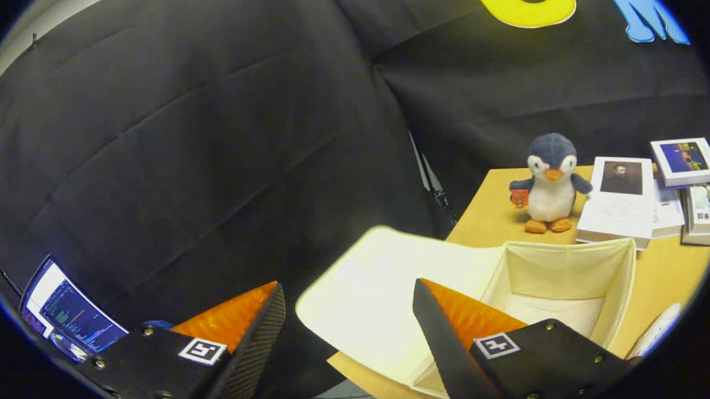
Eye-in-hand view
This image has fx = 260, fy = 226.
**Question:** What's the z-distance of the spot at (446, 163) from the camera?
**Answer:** about 40.4 in

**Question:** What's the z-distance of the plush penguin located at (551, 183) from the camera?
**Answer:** about 16.2 in

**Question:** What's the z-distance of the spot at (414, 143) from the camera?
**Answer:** about 42.0 in

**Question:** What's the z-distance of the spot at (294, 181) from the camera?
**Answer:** about 28.4 in

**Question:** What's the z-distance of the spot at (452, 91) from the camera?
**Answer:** about 30.6 in

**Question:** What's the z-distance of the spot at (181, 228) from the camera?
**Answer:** about 20.8 in

